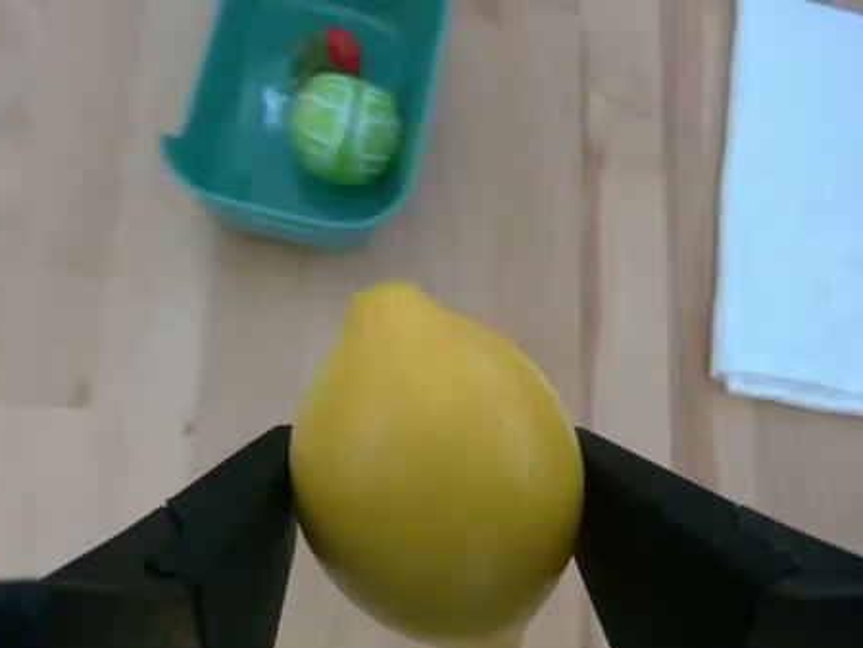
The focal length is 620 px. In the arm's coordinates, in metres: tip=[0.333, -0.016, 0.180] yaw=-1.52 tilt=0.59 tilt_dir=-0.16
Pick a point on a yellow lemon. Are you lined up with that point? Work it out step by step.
Yellow lemon: at (437, 470)
Where the gripper would land: (437, 460)
Gap right in the picture ≈ -0.007 m
Gap up in the picture ≈ -0.003 m
Picture right, in the arm's axes = (cos(yaw), sin(yaw)) = (cos(-1.52), sin(-1.52)) = (0.051, -0.999)
Picture up, in the arm's axes = (-sin(yaw), cos(yaw)) = (0.999, 0.051)
Move = gap right × picture right + gap up × picture up = -0.007 × (0.051, -0.999) + (-0.003) × (0.999, 0.051) = (-0.003, 0.007) m
New position = tip + move = (0.333, -0.016) + (-0.003, 0.007) = (0.330, -0.009) m
Length of the move = √((-0.003)² + 0.007²) = 0.008 m
Lined up (within 0.02 m)? 0.008 < 0.02, so yes
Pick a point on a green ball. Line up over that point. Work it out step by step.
Green ball: at (343, 118)
Where the gripper would land: (437, 460)
Gap right in the picture ≈ -0.009 m
Gap up in the picture ≈ 0.155 m
Picture right, in the arm's axes = (cos(yaw), sin(yaw)) = (cos(-1.52), sin(-1.52)) = (0.051, -0.999)
Picture up, in the arm's axes = (-sin(yaw), cos(yaw)) = (0.999, 0.051)
Move = gap right × picture right + gap up × picture up = -0.009 × (0.051, -0.999) + 0.155 × (0.999, 0.051) = (0.154, 0.017) m
New position = tip + move = (0.333, -0.016) + (0.154, 0.017) = (0.487, 0.001) m
Length of the move = √(0.154² + 0.017²) = 0.155 m
Already lined up (within 0.02 m)? 0.155 ≥ 0.02, so no
